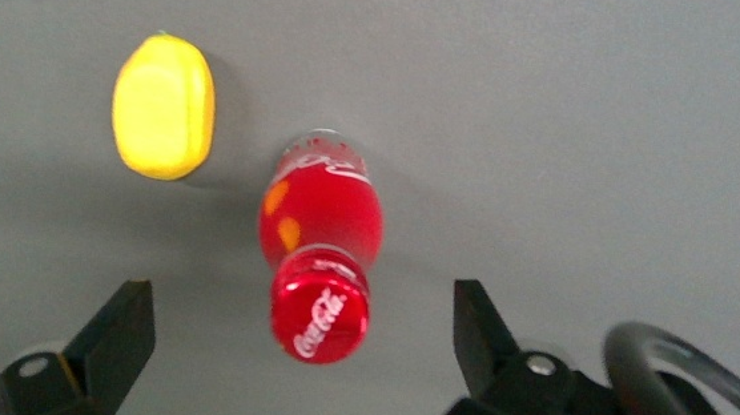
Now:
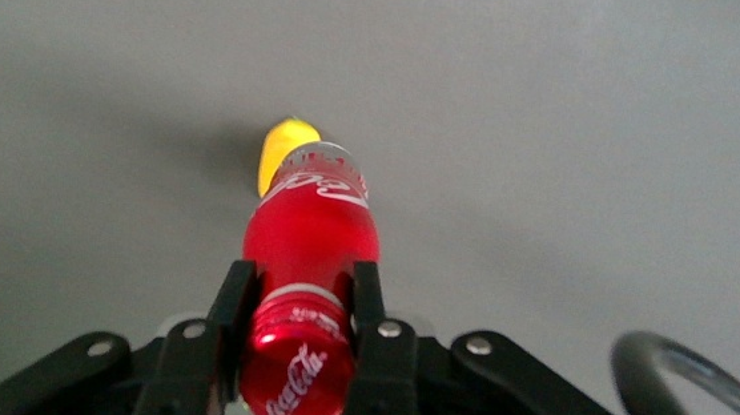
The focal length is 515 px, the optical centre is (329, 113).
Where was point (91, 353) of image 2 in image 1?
on the gripper
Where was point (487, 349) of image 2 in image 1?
on the gripper
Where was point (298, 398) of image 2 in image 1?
moved
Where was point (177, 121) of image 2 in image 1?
out of view
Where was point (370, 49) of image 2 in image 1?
out of view
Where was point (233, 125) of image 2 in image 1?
[78, 59]
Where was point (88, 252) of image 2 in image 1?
out of view
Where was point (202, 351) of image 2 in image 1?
on the gripper
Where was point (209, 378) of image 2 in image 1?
on the gripper
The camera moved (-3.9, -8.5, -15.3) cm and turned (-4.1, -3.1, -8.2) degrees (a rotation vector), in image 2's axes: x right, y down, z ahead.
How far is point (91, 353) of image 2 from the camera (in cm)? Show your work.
In image 1: it moves with the camera, so can't triangulate
Depth by eye ≈ 10.1 cm
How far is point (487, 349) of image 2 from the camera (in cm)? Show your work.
In image 1: it moves with the camera, so can't triangulate
Depth by eye ≈ 9.9 cm
